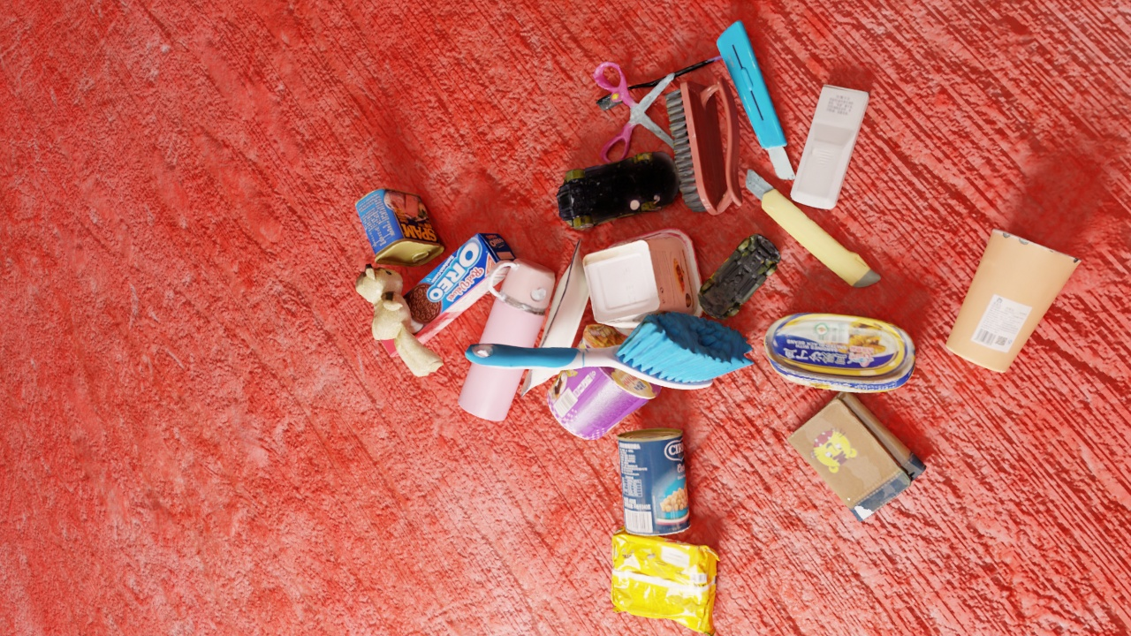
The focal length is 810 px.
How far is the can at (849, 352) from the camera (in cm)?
83.7
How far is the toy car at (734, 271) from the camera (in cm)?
89.0
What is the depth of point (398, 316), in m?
0.980
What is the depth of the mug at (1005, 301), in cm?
77.0
